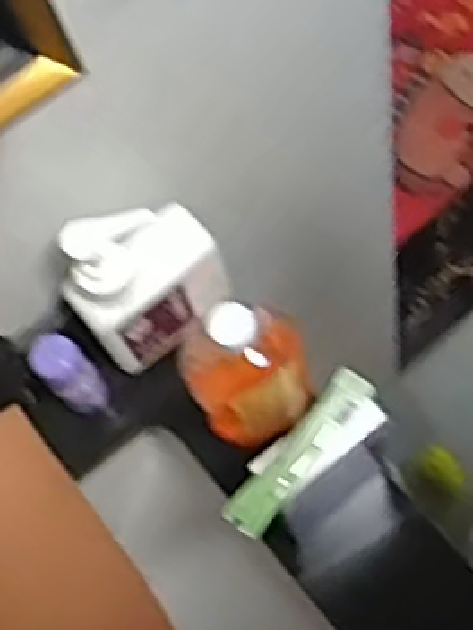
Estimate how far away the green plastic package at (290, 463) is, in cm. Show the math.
Opposite edges: (361, 375), (237, 529)
Physical size ≈ 12.3 cm
Size in pixels = √((361 − 237)² + (529 − 375)²) = 198 px
Focal length ≈ 1020 px
Depth = focal length × physical size ÷ size in pixels = 1020 × 12.3 ÷ 198 = 63.4 cm
